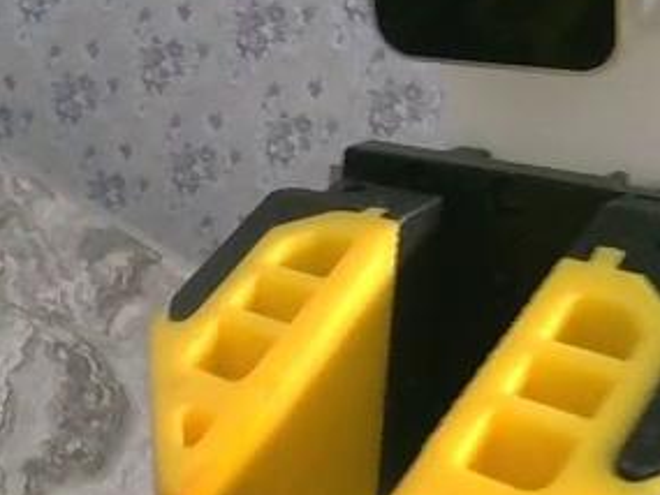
The distance between the lens and the spot at pixel <466, 267> is one hundred sixty-three millimetres.
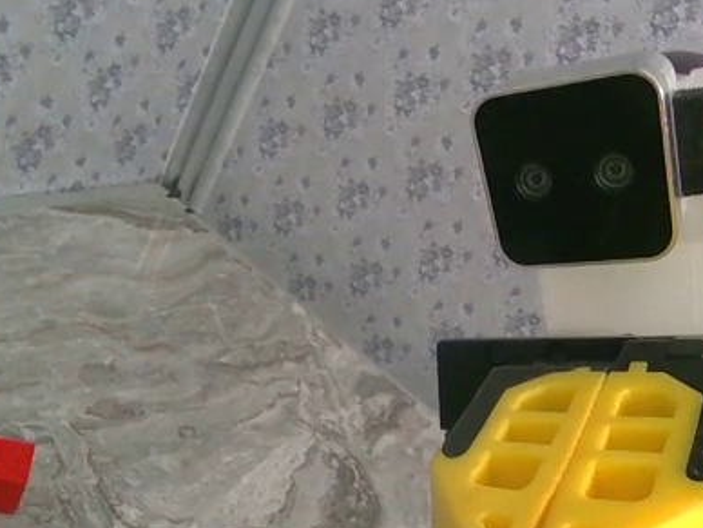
The distance between the lens and the spot at pixel <395, 77> is seven hundred forty-seven millimetres.
